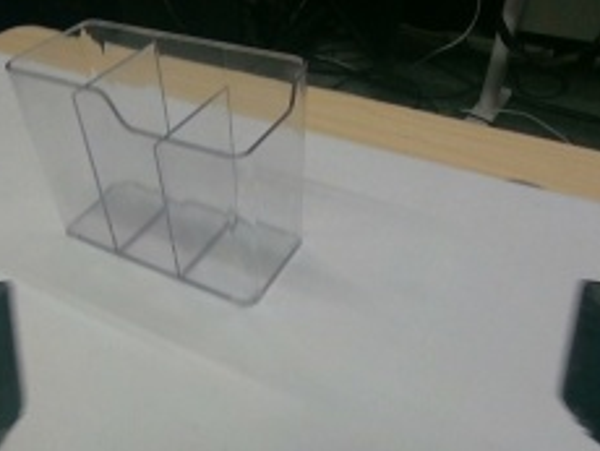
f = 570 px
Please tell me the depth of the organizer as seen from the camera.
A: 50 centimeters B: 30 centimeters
B
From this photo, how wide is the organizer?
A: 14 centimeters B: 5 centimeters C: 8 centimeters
A
